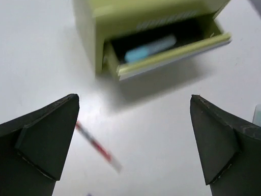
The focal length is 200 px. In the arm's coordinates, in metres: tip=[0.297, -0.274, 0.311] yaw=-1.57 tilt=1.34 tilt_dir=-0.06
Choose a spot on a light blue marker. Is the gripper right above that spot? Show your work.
Light blue marker: at (150, 49)
Going straight down, the gripper lands at: (108, 144)
Error right in the picture ≈ 0.064 m
Error up in the picture ≈ 0.170 m
Picture right, in the arm's axes = (cos(yaw), sin(yaw)) = (cos(-1.57), sin(-1.57)) = (0.001, -1.000)
Picture up, in the arm's axes = (-sin(yaw), cos(yaw)) = (1.000, 0.001)
Move = error right * picture right + error up * picture up = 0.064 * (0.001, -1.000) + 0.170 * (1.000, 0.001) = (0.170, -0.064) m
New position = tip + move = (0.297, -0.274) + (0.170, -0.064) = (0.467, -0.338) m
Length of the move = sqrt(0.170^2 + (-0.064)^2) = 0.182 m
Lined up (within 0.02 m)? 0.182 >= 0.02, so no
